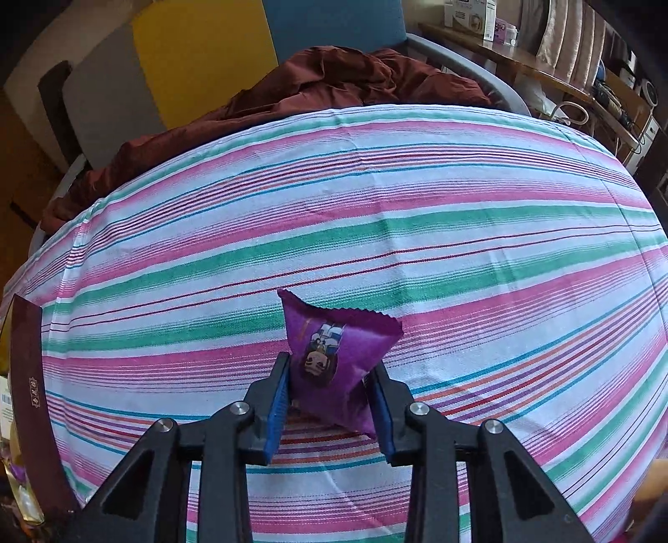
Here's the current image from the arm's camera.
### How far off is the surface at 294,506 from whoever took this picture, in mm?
95 mm.

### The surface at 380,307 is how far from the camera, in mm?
136 mm.

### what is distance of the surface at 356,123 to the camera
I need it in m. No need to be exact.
0.21 m.

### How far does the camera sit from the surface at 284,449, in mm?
110 mm.

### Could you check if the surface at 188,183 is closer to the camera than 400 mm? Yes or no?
Yes.

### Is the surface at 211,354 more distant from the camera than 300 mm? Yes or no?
No.

